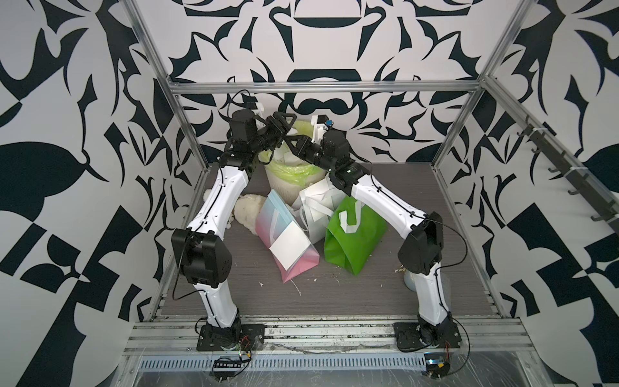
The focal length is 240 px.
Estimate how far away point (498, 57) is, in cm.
87.1
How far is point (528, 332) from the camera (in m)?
0.762
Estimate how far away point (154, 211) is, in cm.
89.2
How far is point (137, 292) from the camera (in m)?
0.800
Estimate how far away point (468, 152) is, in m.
1.053
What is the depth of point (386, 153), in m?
1.248
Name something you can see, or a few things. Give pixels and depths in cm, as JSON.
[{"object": "aluminium frame", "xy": [604, 182], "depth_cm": 56.6}]
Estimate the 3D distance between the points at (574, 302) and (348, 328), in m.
0.592
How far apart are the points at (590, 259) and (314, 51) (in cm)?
98.2
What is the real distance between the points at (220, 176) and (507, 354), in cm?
96.8
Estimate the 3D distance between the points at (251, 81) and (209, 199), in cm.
61.7
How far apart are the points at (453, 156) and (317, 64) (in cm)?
76.5
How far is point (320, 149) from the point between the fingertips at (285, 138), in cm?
14.1
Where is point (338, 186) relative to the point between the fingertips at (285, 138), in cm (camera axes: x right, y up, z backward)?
15.5, -15.4, 12.7
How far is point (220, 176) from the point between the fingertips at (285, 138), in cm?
27.7
